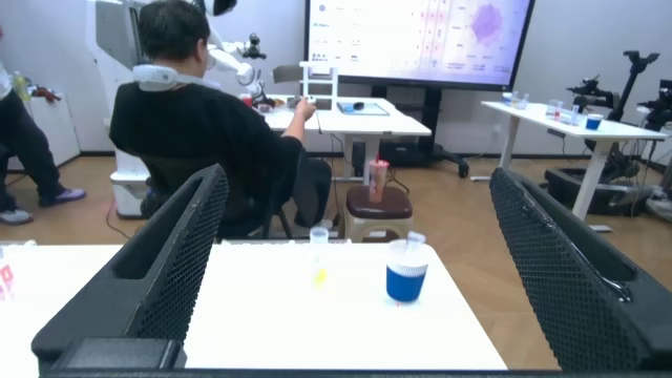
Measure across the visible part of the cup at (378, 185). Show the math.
Physical size: about 18.8 cm
Edges: (378, 160), (378, 202)
Apparent size = 202 - 160 = 42 px
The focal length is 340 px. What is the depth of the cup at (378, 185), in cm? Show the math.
Distance from the camera = focal length * physical size / apparent size = 340 * 18.8 / 42 = 152.2 cm
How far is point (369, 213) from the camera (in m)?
1.458
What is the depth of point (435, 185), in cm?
298.4
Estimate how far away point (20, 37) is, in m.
2.890
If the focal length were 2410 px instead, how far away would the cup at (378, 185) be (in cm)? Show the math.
Distance from the camera = focal length * physical size / apparent size = 2410 * 18.8 / 42 = 1078.8 cm
